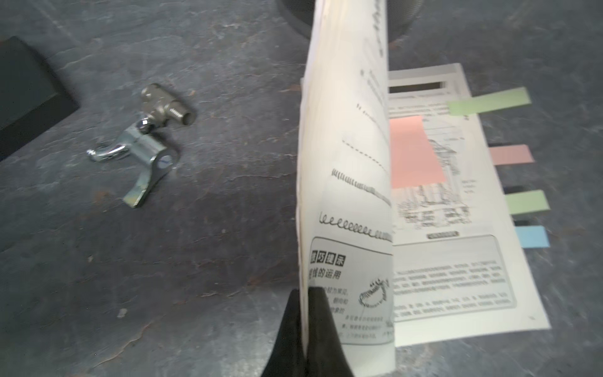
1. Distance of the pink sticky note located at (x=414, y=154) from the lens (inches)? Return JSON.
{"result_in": 8.9}
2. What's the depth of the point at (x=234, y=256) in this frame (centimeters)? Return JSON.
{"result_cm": 20.4}
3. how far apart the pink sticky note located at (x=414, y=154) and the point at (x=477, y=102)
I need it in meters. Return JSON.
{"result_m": 0.099}
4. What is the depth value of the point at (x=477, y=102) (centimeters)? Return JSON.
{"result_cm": 24.0}
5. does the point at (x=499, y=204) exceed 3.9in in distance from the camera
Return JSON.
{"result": true}
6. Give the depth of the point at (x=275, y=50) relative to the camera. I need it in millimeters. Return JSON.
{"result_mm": 271}
